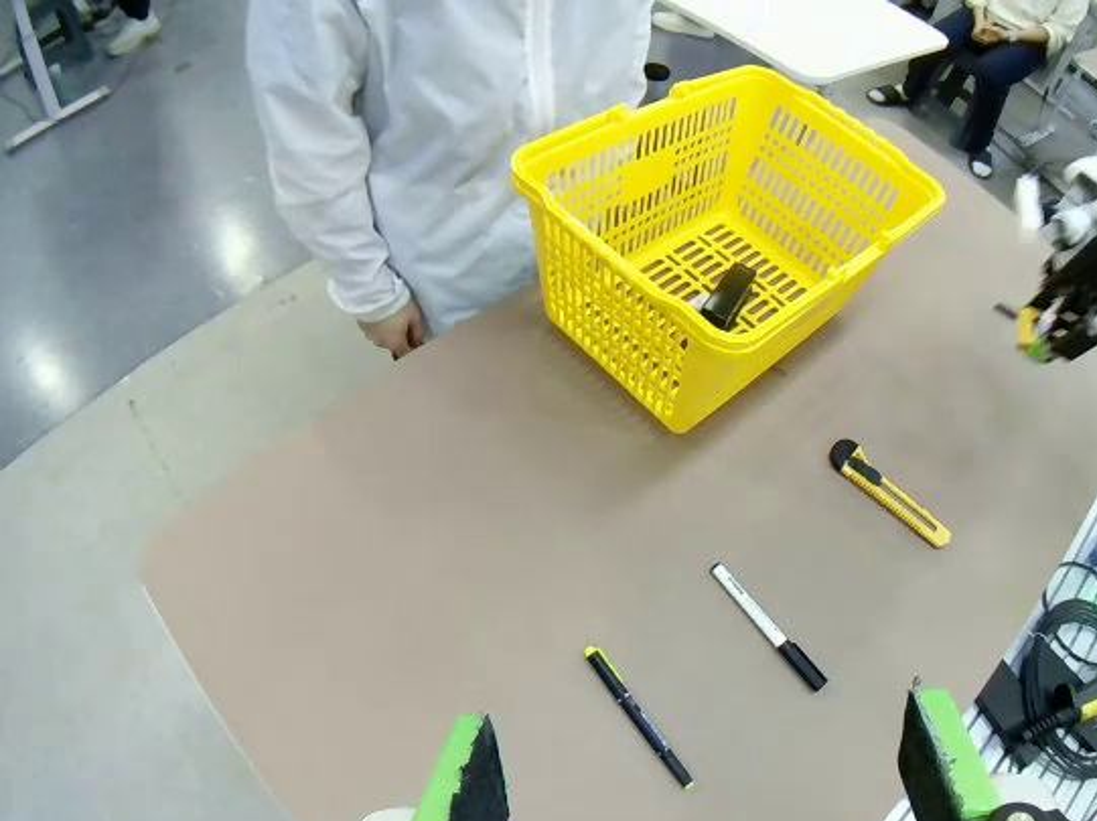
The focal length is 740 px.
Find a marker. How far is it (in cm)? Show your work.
Position in the image: (785, 647)
Edge pixels: (714, 564), (821, 686)
Size in pixels = √((821 - 714)² + (686 - 564)²) = 162 px
Actual size ≈ 13.7 cm
Distance = focal length · actual size / size in pixels = 740 · 13.7 / 162 = 62.6 cm
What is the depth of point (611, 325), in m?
0.600
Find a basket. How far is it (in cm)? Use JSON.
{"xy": [741, 171], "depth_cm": 77.0}
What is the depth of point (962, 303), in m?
0.847
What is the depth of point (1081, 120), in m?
3.146
